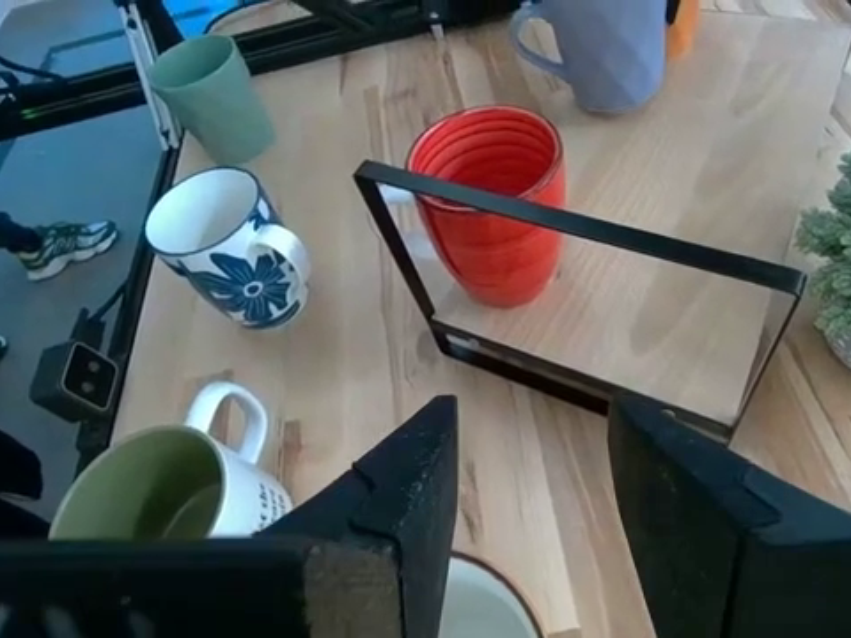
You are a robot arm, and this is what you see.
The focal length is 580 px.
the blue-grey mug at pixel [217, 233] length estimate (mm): 126
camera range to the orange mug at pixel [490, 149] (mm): 344
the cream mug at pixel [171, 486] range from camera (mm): 357
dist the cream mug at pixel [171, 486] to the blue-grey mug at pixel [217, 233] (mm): 175
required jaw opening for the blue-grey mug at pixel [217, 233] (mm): 79
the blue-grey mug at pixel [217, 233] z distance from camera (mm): 410
